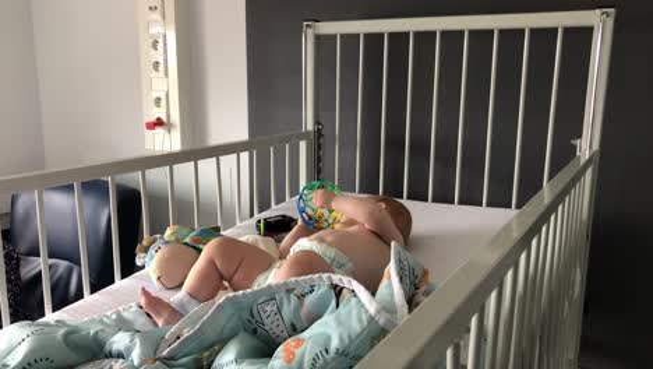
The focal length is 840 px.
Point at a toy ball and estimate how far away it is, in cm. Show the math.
Location: (316, 211)
Opposite edges: (313, 181), (321, 228)
Apparent span = sqrt((321 - 313)**2 + (228 - 181)**2) = 48 px
Real span ~ 10.9 cm
Depth = focal length * real span / apparent span = 840 * 10.9 / 48 = 190.8 cm
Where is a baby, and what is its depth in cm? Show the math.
Location: (296, 255)
Opposite edges: (143, 302), (410, 218)
Apparent span = sqrt((410 - 143)**2 + (302 - 218)**2) = 280 px
Real span ~ 54.1 cm
Depth = focal length * real span / apparent span = 840 * 54.1 / 280 = 162.3 cm
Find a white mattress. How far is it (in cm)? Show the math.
Location: (427, 242)
Opposite edges: (46, 317), (507, 221)
Apparent span = sqrt((507 - 46)**2 + (317 - 221)**2) = 471 px
Real span ~ 105.1 cm
Depth = focal length * real span / apparent span = 840 * 105.1 / 471 = 187.4 cm
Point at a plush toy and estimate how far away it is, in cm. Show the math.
Location: (173, 253)
Opposite edges: (148, 269), (218, 227)
Apparent span = sqrt((218 - 148)**2 + (269 - 227)**2) = 82 px
Real span ~ 16.2 cm
Depth = focal length * real span / apparent span = 840 * 16.2 / 82 = 166.0 cm
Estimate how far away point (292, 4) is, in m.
2.374
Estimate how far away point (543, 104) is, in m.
2.097
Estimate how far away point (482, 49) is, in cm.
214.5
